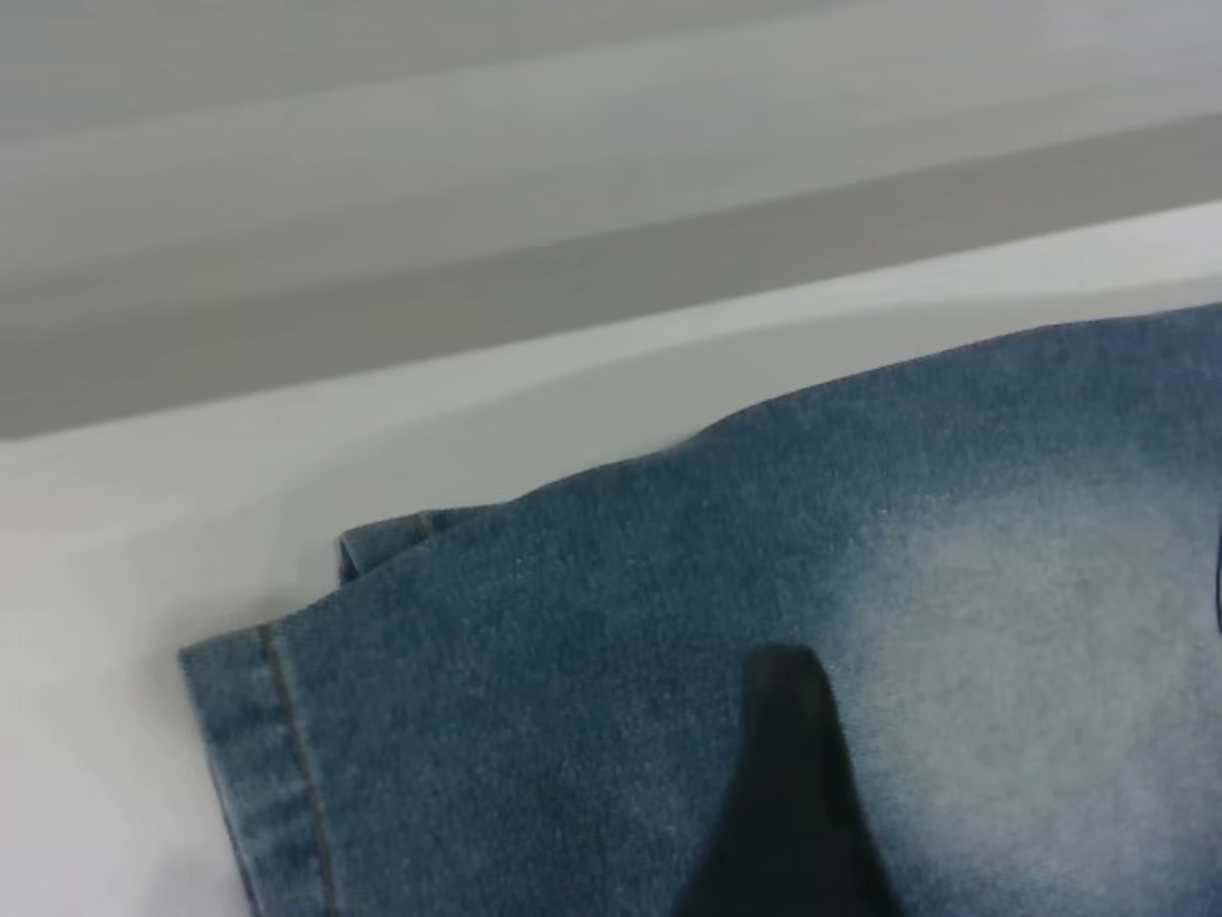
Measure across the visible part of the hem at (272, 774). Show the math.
Physical size ~ 2.0 cm
Endpoints: (217, 787), (306, 767)
Size in the image = sqrt((306 - 217)**2 + (787 - 767)**2) = 91 px
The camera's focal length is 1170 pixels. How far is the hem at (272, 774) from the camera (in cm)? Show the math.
Depth = focal length * physical size / size in the image = 1170 * 2.0 / 91 = 25.7 cm
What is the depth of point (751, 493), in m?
0.270
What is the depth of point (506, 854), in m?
0.246
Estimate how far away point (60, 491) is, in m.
0.264
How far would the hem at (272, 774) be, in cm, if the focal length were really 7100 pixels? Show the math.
Depth = focal length * physical size / size in the image = 7100 * 2.0 / 91 = 156.0 cm
